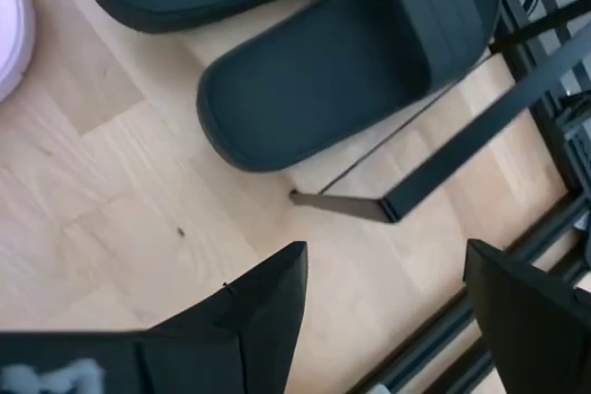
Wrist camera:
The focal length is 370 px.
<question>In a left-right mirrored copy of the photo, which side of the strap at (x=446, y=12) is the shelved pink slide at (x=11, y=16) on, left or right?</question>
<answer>right</answer>
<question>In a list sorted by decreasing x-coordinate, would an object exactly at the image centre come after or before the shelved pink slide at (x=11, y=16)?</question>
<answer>before</answer>
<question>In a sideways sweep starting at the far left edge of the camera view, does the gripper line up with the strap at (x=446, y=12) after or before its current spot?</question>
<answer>after</answer>
